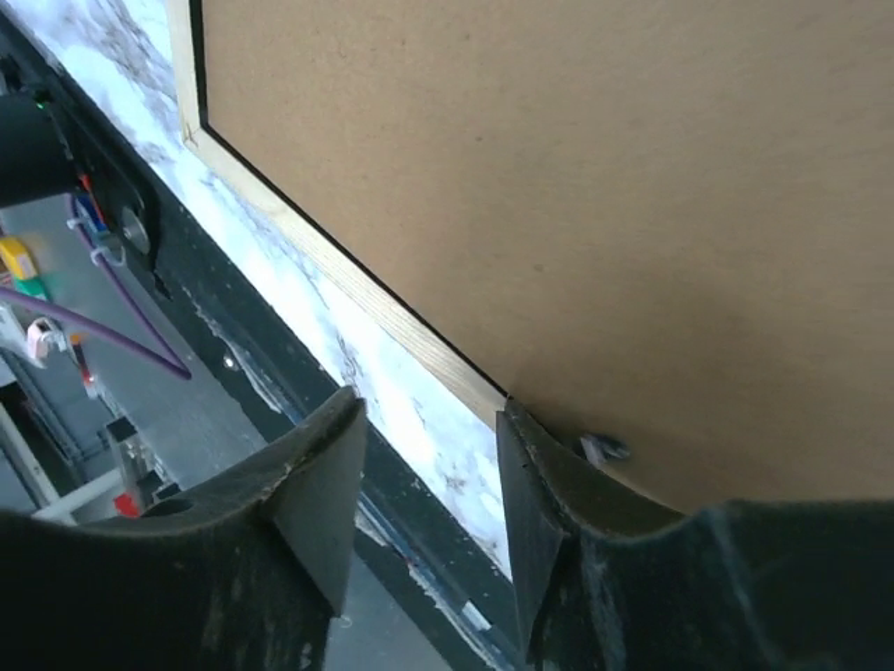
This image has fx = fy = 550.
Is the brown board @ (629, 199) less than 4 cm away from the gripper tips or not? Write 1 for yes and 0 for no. 0
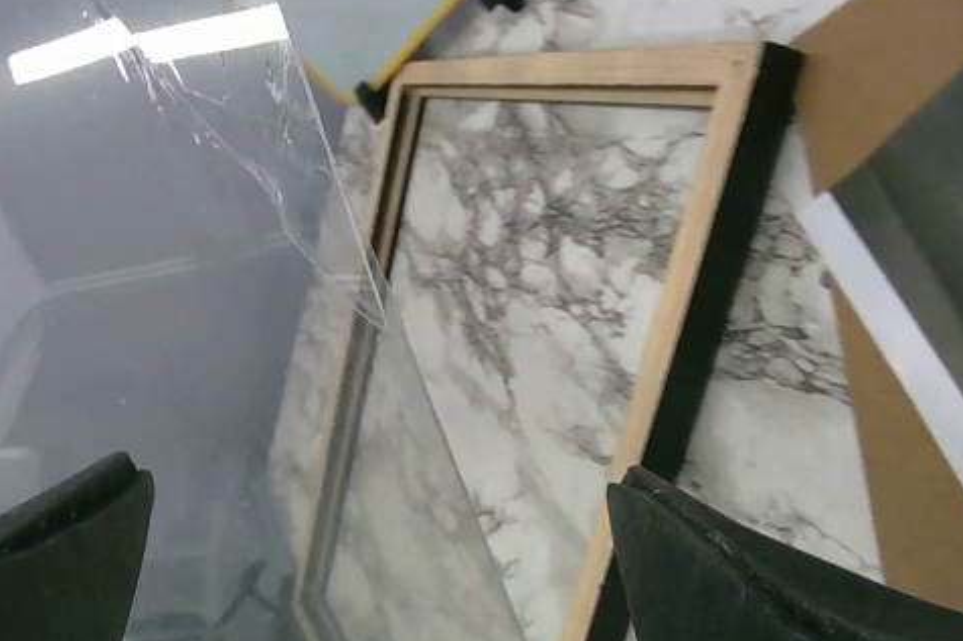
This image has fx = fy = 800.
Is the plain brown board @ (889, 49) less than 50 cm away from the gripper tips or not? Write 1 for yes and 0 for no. 1
